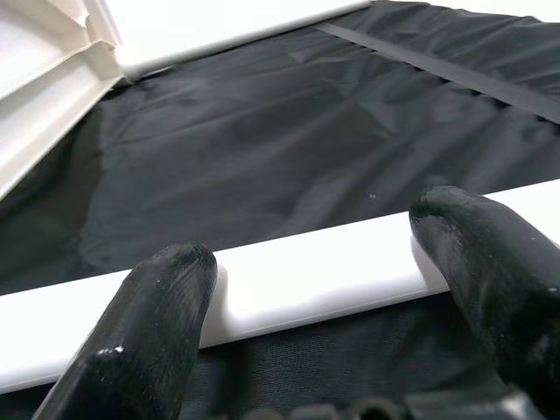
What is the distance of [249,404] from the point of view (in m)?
0.112

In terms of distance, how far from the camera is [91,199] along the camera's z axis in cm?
24.7

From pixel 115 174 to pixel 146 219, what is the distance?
0.262 feet

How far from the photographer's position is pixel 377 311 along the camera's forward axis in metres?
0.117

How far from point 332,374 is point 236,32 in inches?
21.28

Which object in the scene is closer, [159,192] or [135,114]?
[159,192]

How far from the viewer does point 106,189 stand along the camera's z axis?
252 mm

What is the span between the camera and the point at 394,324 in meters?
0.116

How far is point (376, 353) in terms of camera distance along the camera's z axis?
0.113 metres

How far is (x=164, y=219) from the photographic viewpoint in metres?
0.205

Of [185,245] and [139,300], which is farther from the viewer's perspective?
[185,245]

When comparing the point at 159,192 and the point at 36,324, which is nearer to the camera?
the point at 36,324

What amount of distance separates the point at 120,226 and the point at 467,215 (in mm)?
193

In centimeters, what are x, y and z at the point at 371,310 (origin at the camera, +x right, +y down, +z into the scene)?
(3.0, 3.4, 11.7)

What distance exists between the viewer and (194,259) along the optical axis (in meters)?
0.087

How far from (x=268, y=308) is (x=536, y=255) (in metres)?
0.068

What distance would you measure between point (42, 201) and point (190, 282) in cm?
23.1

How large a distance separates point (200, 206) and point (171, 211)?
1.9 cm

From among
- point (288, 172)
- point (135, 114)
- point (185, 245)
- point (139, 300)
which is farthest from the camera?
point (135, 114)

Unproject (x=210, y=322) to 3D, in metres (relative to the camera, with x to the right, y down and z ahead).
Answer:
(-0.021, 0.035, 0.106)

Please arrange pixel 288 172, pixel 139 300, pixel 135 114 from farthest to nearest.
1. pixel 135 114
2. pixel 288 172
3. pixel 139 300

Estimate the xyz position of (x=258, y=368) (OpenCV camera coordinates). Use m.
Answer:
(-0.007, 0.053, 0.115)

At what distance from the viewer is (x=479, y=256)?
0.069 metres
